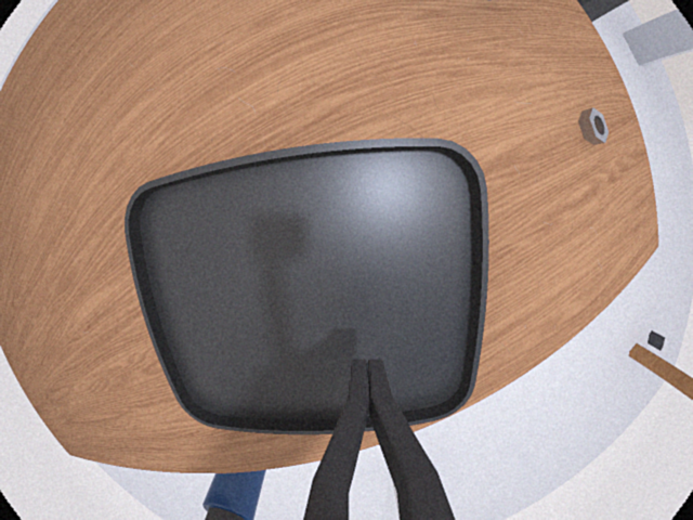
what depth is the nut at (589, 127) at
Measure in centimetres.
14.4
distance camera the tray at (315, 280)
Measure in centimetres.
17.9
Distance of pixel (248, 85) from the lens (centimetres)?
15.2
